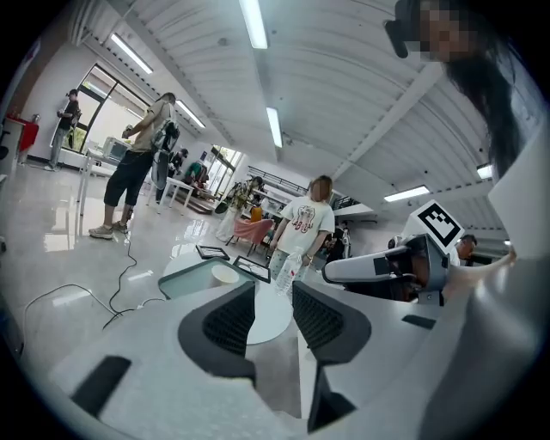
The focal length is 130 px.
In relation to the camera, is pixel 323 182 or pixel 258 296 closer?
pixel 258 296

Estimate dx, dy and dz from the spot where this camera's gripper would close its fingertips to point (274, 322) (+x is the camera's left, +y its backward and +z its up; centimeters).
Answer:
(1.1, -23.4, -27.0)

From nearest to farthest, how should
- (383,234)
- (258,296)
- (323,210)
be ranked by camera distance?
(258,296) → (323,210) → (383,234)

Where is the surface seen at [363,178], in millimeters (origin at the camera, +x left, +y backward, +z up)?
(-2288, -2946, 1080)

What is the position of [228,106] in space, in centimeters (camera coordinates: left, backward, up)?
(109.9, -234.5, 263.5)

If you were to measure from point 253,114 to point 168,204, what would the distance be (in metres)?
3.129

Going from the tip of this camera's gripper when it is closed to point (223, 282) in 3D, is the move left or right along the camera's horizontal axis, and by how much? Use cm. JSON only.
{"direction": "left", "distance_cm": 14.1}

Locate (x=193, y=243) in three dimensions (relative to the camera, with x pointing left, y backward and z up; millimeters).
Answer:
(1355, -1931, -401)

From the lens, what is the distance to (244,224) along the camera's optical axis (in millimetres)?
2437

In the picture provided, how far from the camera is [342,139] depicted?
2.140 metres

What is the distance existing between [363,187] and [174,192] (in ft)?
16.901

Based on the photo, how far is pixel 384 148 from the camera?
172.3 cm

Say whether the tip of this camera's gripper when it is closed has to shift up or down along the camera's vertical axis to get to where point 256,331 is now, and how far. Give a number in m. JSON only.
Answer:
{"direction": "down", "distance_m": 0.249}

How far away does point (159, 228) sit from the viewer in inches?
68.04

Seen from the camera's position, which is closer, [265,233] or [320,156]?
[265,233]

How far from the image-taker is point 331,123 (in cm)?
188.3

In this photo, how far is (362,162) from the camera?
2.446 meters

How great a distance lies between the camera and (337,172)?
324.5 cm

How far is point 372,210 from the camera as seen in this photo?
3964 millimetres

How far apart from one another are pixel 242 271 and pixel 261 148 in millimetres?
4211

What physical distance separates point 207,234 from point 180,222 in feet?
2.164

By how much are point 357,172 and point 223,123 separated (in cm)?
394.4

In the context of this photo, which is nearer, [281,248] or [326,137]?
[281,248]

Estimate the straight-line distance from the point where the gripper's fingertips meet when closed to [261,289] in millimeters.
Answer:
472

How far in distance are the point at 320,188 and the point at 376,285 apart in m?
1.170

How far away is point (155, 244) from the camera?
134.2 cm

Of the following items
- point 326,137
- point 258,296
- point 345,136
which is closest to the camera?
point 258,296
